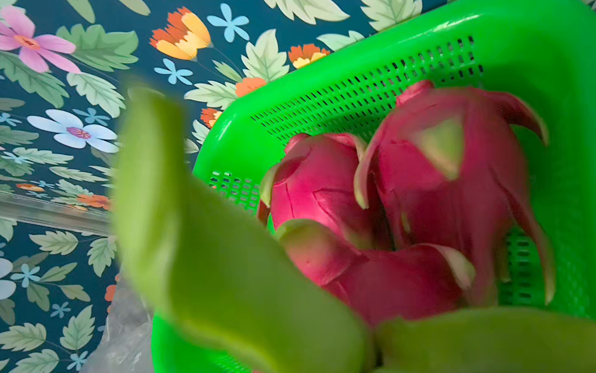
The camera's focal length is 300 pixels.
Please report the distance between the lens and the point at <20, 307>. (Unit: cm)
About 68.4 centimeters from the camera.
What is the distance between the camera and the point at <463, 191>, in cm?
Looks like 14.1 centimeters.
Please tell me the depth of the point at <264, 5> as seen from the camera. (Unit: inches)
The camera is 10.3 inches from the point at <264, 5>.
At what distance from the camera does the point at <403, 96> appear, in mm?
The point at <403, 96> sits about 196 millimeters away.
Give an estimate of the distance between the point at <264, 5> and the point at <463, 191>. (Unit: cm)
Somewhere around 21.3 centimeters.
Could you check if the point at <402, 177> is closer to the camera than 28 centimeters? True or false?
True
